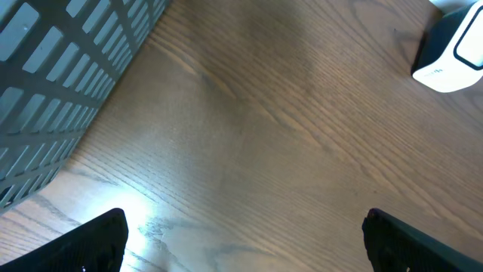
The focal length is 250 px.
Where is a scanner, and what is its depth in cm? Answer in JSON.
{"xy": [453, 45], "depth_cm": 38.0}
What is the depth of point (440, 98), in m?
0.46
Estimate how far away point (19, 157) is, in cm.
17.1
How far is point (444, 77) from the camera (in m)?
0.41
